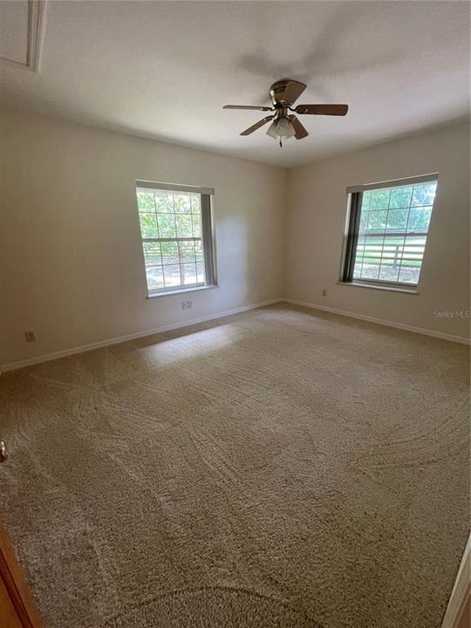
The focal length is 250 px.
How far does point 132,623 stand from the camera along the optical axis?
36.0 inches

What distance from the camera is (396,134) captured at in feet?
10.1

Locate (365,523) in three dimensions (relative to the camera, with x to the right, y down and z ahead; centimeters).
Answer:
(62, 101, 122)

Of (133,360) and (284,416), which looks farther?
(133,360)

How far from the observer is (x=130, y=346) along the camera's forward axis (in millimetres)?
3232

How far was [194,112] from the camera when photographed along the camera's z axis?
7.90 ft

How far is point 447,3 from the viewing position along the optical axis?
131 centimetres

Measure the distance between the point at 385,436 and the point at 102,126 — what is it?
12.7ft

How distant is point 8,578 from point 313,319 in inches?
157

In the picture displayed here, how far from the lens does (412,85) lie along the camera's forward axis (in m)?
2.03

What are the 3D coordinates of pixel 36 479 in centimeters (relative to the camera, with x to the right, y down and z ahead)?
(-115, 95, 147)

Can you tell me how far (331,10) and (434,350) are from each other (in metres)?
3.18

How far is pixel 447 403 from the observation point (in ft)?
6.73

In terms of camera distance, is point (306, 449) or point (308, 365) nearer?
point (306, 449)

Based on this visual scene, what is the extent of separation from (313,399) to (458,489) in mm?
974

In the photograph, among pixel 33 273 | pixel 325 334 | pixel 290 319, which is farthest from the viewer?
pixel 290 319

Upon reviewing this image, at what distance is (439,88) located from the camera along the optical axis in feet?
6.88

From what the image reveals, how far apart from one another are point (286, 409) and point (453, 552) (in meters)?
1.10

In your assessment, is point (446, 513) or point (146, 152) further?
point (146, 152)

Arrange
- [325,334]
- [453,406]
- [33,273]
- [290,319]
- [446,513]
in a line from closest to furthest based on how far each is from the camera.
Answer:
[446,513] < [453,406] < [33,273] < [325,334] < [290,319]

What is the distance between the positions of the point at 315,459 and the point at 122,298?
2819mm

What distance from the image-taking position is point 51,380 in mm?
2480

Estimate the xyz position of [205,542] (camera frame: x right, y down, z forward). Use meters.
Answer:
(-0.14, 1.04, 1.16)
